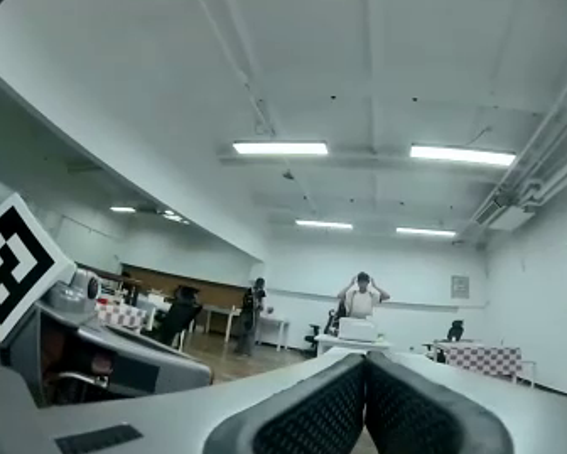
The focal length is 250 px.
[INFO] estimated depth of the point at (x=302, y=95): 3.20 m
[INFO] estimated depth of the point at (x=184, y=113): 4.07 m
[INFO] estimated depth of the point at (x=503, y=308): 3.54 m
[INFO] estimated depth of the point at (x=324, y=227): 5.86 m
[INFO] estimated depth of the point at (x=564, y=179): 1.72 m
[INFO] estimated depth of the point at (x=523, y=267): 3.00 m
